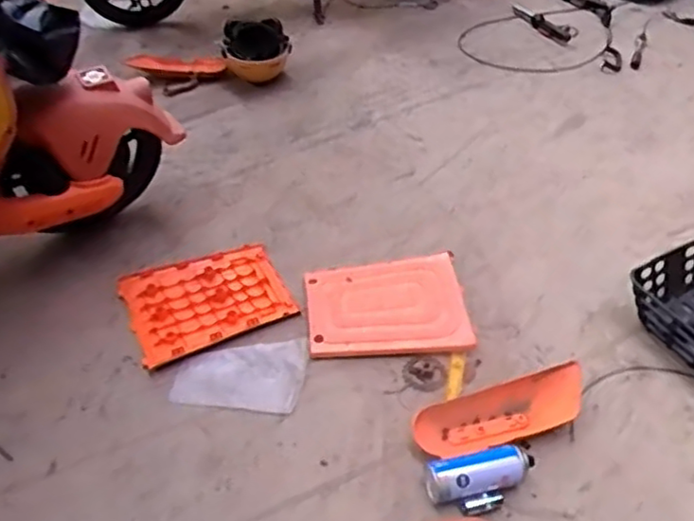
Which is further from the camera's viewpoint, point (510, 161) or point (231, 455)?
point (510, 161)

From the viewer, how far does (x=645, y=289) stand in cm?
149.7

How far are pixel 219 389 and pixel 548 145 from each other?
1.307 metres

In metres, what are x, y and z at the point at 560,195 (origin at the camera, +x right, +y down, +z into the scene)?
(0.579, -0.175, 1.813)

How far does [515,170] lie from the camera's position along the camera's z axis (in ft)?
6.269

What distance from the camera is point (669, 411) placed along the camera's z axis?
4.340 feet

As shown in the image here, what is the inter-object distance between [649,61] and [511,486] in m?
2.047

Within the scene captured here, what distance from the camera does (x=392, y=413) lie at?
128.0 cm

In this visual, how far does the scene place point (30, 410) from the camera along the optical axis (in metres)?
1.212

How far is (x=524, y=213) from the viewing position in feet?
5.739

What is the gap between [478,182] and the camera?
1861mm

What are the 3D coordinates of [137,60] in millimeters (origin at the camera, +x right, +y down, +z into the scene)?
(-572, -548, 1833)

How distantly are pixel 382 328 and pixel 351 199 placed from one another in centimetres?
45.5

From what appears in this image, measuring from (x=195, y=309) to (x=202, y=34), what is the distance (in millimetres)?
1285

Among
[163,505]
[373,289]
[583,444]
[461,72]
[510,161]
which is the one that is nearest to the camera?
[163,505]

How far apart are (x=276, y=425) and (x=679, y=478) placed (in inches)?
28.95

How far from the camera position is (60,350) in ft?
4.319

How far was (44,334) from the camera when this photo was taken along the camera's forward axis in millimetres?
1325

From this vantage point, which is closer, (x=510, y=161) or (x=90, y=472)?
(x=90, y=472)

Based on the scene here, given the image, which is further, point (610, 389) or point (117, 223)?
point (117, 223)

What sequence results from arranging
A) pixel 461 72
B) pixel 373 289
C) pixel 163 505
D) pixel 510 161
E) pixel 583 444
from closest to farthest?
pixel 163 505 < pixel 583 444 < pixel 373 289 < pixel 510 161 < pixel 461 72

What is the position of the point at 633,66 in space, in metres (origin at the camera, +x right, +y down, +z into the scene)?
(1.084, -0.732, 2.533)

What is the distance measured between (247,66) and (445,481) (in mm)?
1408
